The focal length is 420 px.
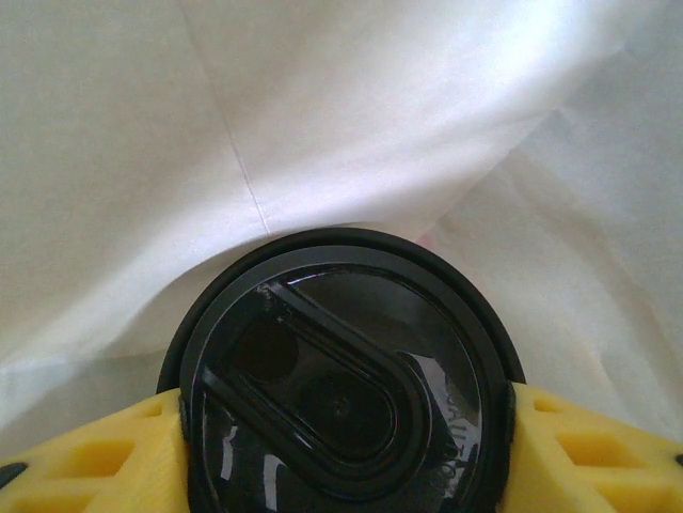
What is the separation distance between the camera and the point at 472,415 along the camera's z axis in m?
0.083

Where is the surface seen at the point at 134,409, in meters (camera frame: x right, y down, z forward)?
(-0.040, 0.030, 0.081)

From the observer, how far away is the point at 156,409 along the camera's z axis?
0.081m

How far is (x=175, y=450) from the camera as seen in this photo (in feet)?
0.230

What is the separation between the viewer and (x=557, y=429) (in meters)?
0.071

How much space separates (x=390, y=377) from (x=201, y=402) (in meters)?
0.039

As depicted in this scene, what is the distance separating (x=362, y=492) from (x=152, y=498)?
0.038m

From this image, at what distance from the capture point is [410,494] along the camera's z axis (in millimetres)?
80

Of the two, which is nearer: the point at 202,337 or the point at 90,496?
the point at 90,496

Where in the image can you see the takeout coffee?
[342,397]

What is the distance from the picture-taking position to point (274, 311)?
0.305 ft

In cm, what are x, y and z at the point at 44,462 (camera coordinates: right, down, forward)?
(-4.6, 3.1, 6.3)

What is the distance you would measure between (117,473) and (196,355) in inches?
1.15

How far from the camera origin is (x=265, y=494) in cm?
8.1

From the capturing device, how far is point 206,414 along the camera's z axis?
8.5 centimetres

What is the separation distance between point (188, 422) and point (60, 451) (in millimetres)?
21
